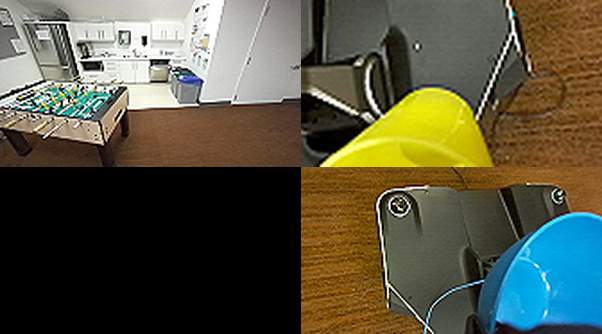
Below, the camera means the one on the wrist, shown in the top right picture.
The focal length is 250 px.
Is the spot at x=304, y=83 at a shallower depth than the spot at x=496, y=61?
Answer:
yep
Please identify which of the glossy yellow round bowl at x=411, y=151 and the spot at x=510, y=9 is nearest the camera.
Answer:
It's the glossy yellow round bowl at x=411, y=151.
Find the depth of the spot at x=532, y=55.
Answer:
Around 59.8 centimeters.
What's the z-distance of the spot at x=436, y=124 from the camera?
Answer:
Looks like 12.7 centimeters.
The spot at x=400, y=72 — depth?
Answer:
That's 45.5 centimeters.
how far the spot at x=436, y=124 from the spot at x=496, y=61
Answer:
Looks like 30.6 centimeters.
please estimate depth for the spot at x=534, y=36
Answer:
Roughly 61.5 centimeters.
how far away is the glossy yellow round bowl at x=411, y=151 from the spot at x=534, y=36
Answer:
I get 54.1 centimeters.
